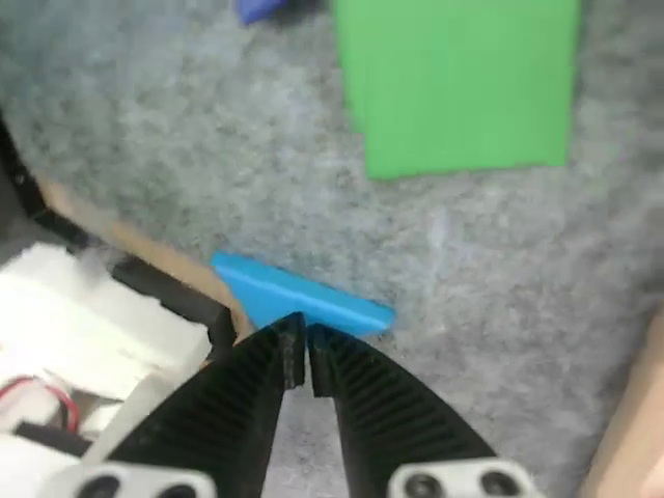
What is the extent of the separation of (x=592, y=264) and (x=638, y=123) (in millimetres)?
32

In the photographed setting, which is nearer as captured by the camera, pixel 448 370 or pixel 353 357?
pixel 353 357

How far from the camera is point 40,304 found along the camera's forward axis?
0.153 meters

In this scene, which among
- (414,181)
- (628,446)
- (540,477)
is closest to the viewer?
(414,181)

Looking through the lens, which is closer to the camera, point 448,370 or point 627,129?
point 627,129

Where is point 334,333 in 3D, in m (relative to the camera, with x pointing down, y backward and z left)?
(0.024, -0.126, -0.002)

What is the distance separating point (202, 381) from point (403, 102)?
0.069 m

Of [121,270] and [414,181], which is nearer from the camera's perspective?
[414,181]

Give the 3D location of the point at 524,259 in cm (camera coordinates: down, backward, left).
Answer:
(0.4, -10.8, -4.5)

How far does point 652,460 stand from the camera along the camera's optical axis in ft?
0.410

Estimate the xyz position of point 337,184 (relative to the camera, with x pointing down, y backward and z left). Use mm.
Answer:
(-14, -111, -2)

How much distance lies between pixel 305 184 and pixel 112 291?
8.5 cm

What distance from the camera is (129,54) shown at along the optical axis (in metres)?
0.107

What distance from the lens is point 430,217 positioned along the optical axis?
0.109m

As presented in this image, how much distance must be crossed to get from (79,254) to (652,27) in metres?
0.165

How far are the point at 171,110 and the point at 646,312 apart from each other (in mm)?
120

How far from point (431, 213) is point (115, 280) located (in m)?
0.109

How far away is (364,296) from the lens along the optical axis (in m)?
0.130

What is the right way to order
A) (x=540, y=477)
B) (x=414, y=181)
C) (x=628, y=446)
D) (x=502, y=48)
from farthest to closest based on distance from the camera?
(x=540, y=477)
(x=628, y=446)
(x=414, y=181)
(x=502, y=48)

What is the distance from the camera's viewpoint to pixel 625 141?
0.088 meters

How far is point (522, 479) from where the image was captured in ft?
0.245

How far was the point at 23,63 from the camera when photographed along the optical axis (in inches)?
4.62

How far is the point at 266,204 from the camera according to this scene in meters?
0.121
